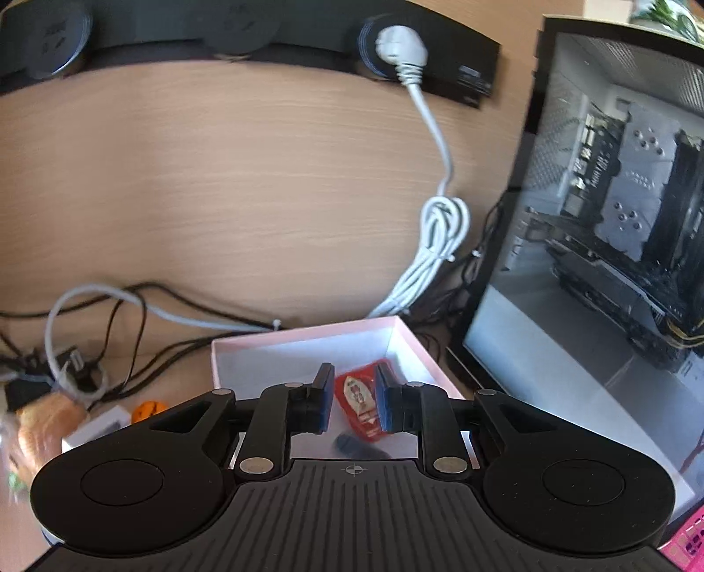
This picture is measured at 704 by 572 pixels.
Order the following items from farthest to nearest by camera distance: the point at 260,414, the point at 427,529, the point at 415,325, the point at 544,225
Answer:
the point at 415,325 → the point at 544,225 → the point at 260,414 → the point at 427,529

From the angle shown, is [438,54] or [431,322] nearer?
[438,54]

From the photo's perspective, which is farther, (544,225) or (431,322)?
(431,322)

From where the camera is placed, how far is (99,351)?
0.918 ft

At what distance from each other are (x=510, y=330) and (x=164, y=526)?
0.349 m

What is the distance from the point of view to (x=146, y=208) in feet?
0.801

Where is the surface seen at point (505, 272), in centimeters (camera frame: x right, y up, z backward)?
(17.5, 2.4, -34.8)

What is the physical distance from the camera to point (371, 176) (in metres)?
0.321

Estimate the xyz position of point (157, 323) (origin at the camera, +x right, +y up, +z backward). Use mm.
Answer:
(-205, -31, -303)

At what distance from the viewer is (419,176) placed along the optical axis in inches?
13.45

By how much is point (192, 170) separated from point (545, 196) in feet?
1.134

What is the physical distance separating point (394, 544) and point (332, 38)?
0.990 ft

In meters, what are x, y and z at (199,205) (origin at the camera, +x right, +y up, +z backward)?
(-0.138, 0.079, -0.266)

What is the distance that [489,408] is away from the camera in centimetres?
8.3

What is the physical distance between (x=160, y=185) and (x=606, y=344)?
0.439 metres

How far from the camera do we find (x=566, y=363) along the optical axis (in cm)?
26.2

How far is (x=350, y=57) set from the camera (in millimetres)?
233

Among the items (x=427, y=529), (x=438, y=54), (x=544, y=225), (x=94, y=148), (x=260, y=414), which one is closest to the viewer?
(x=427, y=529)

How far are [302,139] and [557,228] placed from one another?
281 millimetres

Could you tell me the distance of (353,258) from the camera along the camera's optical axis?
1.206 feet

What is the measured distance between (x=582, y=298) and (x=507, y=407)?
312 millimetres

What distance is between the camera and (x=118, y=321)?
280 mm

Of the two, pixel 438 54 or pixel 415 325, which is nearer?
pixel 438 54
